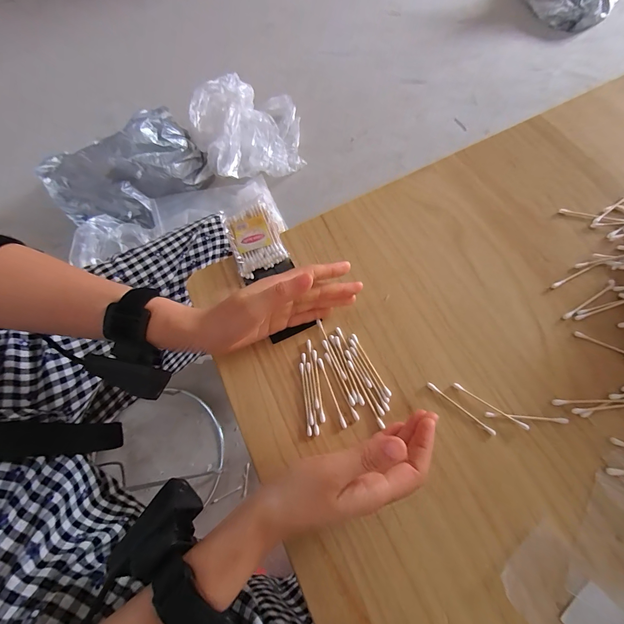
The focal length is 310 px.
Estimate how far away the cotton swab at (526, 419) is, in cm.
27.6
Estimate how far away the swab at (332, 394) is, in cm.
30.0
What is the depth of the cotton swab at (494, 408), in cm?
28.1
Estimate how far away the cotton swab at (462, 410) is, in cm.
28.5
